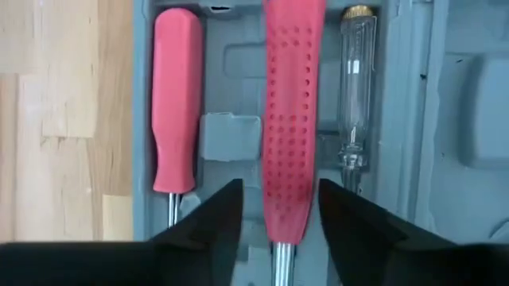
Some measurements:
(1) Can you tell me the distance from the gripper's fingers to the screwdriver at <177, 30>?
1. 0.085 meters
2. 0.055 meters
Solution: 1.
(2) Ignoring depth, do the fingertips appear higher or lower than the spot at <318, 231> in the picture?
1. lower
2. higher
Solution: 2.
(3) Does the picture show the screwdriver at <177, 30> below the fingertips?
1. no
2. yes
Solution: 1.
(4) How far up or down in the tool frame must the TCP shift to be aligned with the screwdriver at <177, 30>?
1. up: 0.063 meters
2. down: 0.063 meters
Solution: 1.
